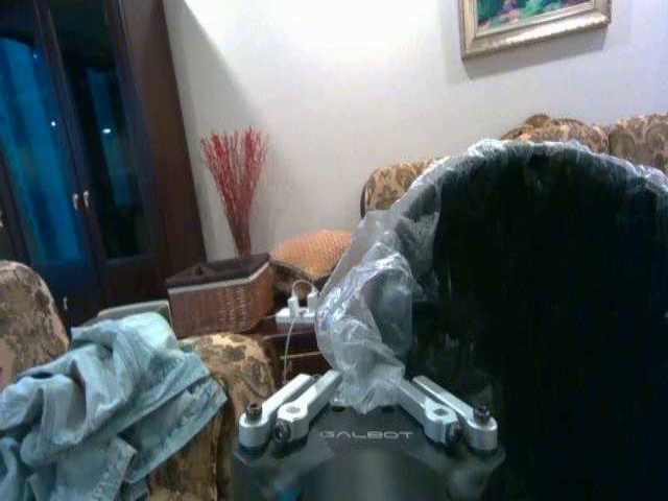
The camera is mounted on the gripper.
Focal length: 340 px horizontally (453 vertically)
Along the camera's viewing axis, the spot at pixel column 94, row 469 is 661 mm out.
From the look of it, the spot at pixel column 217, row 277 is 1464 mm from the camera.
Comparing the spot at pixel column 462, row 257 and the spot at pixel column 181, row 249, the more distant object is the spot at pixel column 181, row 249.
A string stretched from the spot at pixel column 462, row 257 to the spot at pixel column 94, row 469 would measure 785 mm.
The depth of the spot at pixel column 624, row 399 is 196 mm.
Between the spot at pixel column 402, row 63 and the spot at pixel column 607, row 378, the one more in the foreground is the spot at pixel column 607, row 378.
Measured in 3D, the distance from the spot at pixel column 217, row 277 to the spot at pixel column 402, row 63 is 1383 mm.
